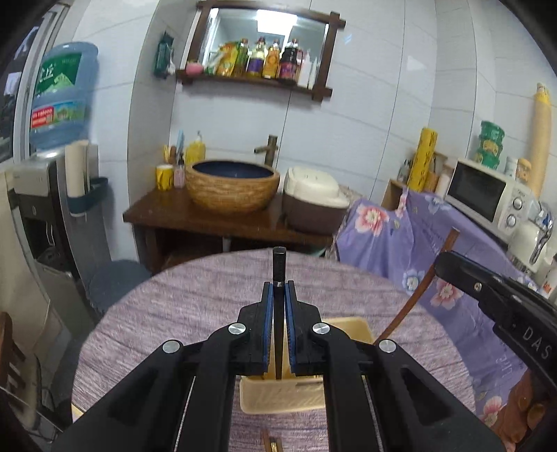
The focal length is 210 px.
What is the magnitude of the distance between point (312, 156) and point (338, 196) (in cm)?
46.8

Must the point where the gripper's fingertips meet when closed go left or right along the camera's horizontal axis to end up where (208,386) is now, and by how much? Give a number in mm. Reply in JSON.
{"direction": "left", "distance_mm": 20}

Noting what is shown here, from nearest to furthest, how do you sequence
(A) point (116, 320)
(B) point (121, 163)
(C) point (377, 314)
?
(A) point (116, 320), (C) point (377, 314), (B) point (121, 163)

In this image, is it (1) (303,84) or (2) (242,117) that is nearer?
(1) (303,84)

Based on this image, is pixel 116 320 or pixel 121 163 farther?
pixel 121 163

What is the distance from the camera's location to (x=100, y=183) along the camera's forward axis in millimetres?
552

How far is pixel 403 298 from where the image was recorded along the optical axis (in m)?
0.487

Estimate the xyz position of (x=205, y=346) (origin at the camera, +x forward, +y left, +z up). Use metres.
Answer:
(0.067, 0.027, -0.041)

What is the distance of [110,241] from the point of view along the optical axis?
0.753 metres

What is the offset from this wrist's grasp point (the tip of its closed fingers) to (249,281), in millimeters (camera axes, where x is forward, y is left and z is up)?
(345, 67, -73)

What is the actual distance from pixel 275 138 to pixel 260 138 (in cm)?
11.0

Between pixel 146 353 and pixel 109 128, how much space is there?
768 millimetres

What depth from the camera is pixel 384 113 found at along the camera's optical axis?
3.175 ft

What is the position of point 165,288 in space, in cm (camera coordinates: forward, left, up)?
(39.7, 23.9, -11.5)

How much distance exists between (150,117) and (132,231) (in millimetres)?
492

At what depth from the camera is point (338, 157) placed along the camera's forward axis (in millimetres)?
1089

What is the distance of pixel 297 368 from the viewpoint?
0.212ft

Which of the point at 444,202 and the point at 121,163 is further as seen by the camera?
the point at 444,202

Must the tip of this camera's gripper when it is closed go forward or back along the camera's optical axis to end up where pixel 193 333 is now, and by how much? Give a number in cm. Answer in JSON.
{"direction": "forward", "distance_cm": 19.4}

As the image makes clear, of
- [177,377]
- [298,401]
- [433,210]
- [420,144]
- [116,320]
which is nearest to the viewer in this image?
[177,377]

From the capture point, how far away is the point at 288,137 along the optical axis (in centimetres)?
101.7

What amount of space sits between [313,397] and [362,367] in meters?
0.203

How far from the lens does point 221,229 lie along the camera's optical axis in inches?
27.59

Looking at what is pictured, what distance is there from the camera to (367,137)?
3.402ft

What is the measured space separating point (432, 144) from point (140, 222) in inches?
54.89

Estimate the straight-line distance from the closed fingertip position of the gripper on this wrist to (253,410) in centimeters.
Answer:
23.2

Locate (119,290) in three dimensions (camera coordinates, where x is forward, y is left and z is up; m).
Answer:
(0.632, 0.609, -0.219)
